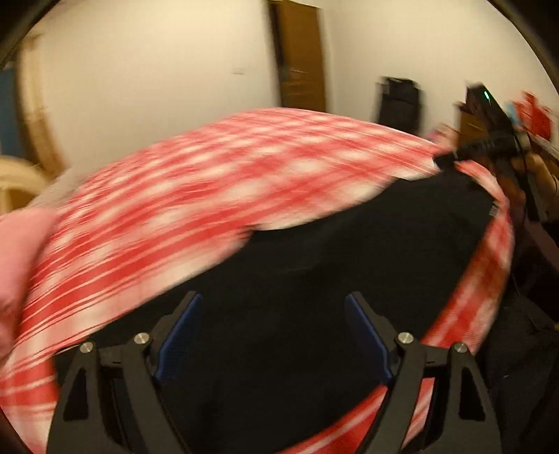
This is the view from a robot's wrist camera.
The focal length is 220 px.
### Which of these two is further from the camera: point (93, 211), point (260, 317)? Tell me briefly.
That's point (93, 211).

### I wonder if point (177, 280) is further away from the camera than point (179, 211). Answer yes or no.
No

### How far is point (137, 215) from me, looking through this camera? No need to be exact. Tell me briefly.
I'd estimate 41 centimeters.

### Checking: how far is point (247, 62) from my camera right now? No need to be exact. Tell me briefly.
That's 181 centimeters.

### Distance from camera to point (158, 276): does it exceed 16 centimeters? Answer yes or no.
Yes

